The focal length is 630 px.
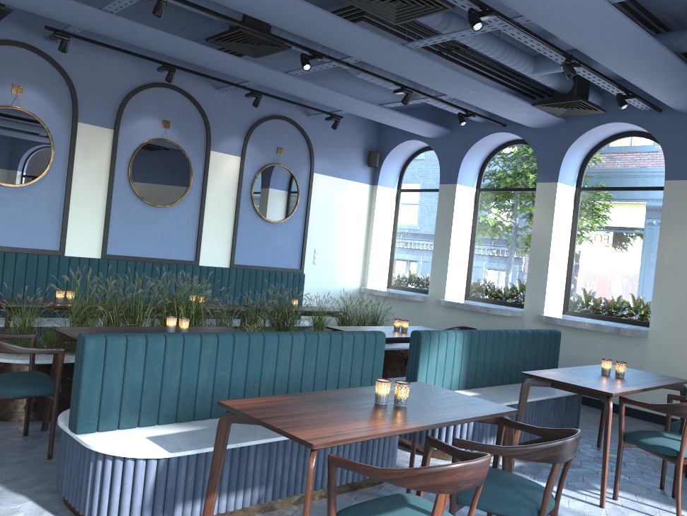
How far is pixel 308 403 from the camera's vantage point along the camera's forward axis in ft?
9.93

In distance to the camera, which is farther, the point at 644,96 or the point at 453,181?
the point at 453,181

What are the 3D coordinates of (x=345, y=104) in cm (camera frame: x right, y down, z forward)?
(3, -196, 801)

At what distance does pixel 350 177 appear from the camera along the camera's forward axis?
10.1 meters

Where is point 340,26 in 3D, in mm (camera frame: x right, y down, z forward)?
(-27, -1980, 5381)

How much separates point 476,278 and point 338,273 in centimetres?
216

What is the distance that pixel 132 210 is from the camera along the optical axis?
25.1 ft

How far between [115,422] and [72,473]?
32 cm

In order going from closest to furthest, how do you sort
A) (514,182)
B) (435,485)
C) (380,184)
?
1. (435,485)
2. (514,182)
3. (380,184)

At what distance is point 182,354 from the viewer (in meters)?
3.52

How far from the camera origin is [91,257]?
290 inches

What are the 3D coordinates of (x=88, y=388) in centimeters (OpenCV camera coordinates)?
(-129, 66, 317)

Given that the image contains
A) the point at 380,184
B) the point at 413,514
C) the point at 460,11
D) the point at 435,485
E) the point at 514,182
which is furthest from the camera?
the point at 380,184

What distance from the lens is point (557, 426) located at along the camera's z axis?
18.4 ft

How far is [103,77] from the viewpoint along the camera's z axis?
24.0ft

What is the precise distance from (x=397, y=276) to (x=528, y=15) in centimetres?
620

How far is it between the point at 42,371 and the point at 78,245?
2.84 meters

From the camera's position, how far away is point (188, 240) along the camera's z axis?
26.9ft

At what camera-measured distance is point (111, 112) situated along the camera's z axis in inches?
292

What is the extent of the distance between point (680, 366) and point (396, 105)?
4.54 metres

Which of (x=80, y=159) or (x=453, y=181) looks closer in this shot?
(x=80, y=159)

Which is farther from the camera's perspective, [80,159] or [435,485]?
[80,159]

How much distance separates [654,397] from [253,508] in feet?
17.2
